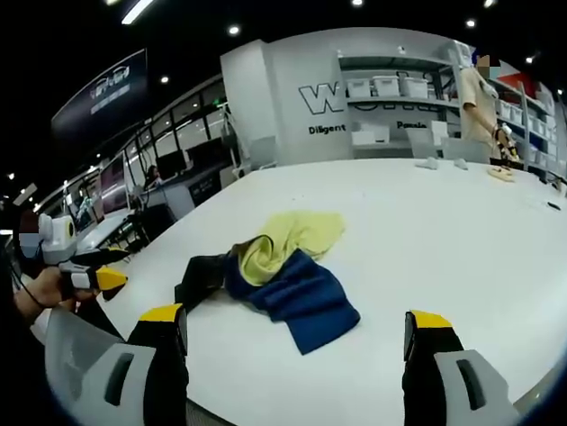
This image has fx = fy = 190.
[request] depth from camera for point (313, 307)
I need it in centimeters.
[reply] about 22.9 cm
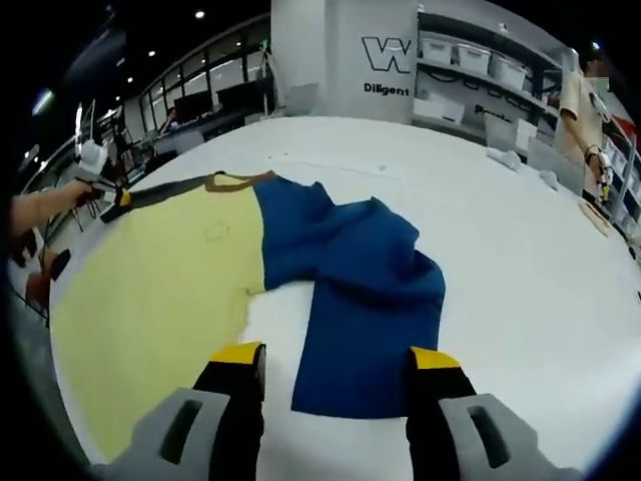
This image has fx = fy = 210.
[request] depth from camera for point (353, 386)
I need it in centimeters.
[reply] about 10.7 cm
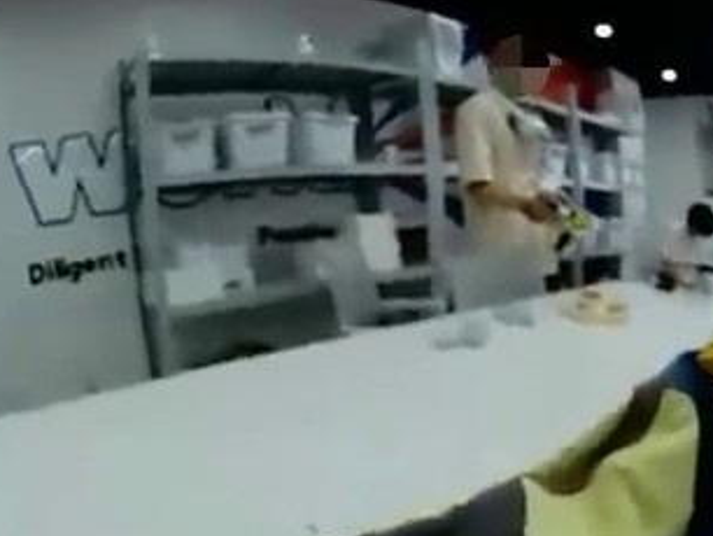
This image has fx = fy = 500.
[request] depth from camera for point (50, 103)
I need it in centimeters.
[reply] about 212.1 cm
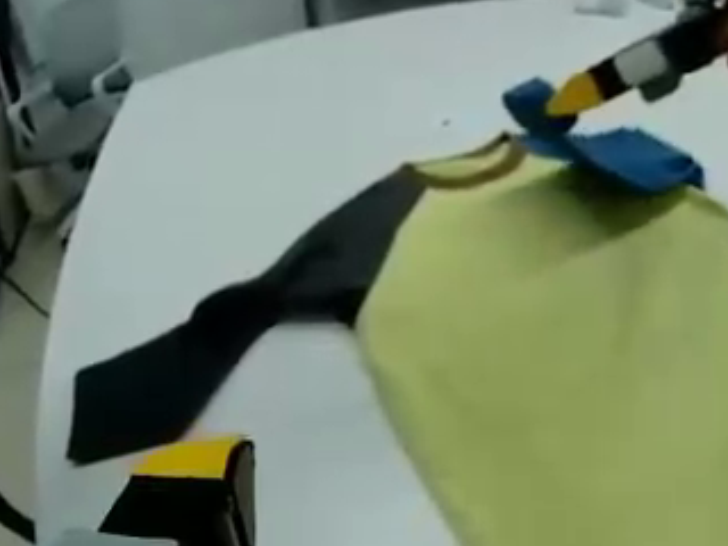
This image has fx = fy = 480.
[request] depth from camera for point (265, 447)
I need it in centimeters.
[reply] about 28.6 cm
